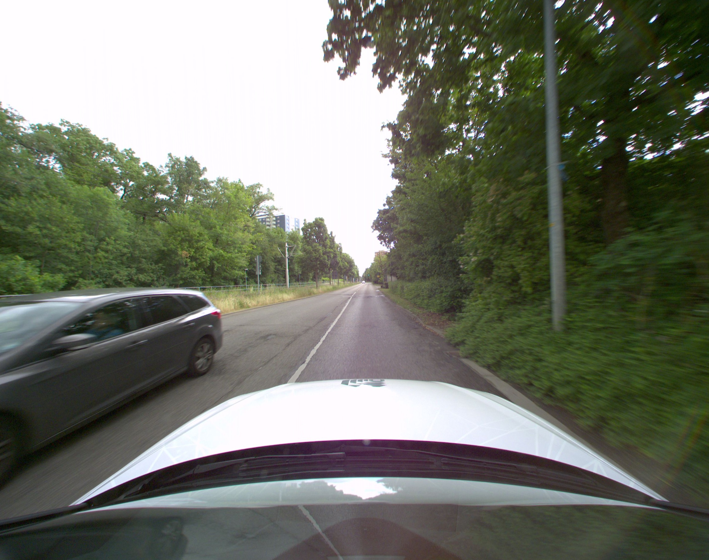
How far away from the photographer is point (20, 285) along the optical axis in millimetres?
19812

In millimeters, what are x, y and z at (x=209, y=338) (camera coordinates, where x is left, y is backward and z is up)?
(2653, -4706, -1058)

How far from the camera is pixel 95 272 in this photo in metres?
24.9

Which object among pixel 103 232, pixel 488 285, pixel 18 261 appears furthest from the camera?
pixel 103 232

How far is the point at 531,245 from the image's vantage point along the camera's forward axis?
16.9 ft

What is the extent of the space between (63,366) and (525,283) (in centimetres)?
673

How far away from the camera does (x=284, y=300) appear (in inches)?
821

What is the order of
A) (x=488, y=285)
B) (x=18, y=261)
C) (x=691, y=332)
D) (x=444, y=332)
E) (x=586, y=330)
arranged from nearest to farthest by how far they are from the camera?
1. (x=691, y=332)
2. (x=586, y=330)
3. (x=488, y=285)
4. (x=444, y=332)
5. (x=18, y=261)

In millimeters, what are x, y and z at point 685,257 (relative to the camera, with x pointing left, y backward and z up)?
(-3669, -2986, 236)

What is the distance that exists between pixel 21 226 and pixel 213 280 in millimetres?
18555

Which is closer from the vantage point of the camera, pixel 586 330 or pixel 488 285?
pixel 586 330

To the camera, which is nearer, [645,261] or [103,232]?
[645,261]

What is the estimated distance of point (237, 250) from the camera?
39771 mm

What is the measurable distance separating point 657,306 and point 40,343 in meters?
6.14

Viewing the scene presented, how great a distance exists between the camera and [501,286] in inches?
221

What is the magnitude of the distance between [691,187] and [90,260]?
1608 inches

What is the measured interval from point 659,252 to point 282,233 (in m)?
81.1

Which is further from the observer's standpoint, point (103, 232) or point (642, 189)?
point (103, 232)

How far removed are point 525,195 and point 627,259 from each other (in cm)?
180

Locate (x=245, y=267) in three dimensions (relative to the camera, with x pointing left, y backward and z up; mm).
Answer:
(19406, -45104, 1907)

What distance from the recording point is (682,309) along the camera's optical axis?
2486 mm

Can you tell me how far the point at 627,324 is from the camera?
3111 millimetres

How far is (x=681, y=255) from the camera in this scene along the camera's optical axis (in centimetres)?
299
